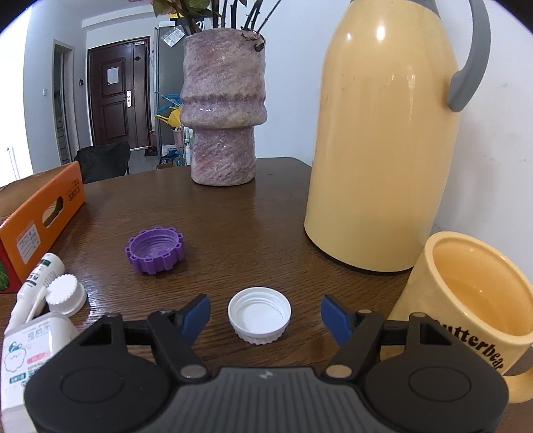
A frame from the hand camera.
how far away is the tall yellow jug seen at (383,133) from the camera in this shot -> 0.156 metres.
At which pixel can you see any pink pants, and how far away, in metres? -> Not in the image.
Point to the purple vase. -> (223,109)
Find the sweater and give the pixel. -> Can't see any sweater.
